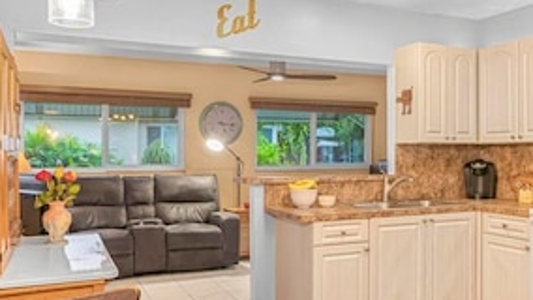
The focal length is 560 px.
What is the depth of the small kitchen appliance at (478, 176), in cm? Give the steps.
Edge pixels: (480, 158), (480, 200)
Physical size ≈ 34.3 cm
Apparent size = 200 - 158 = 42 px
Distance = focal length * physical size / apparent size = 560 * 34.3 / 42 = 457.3 cm
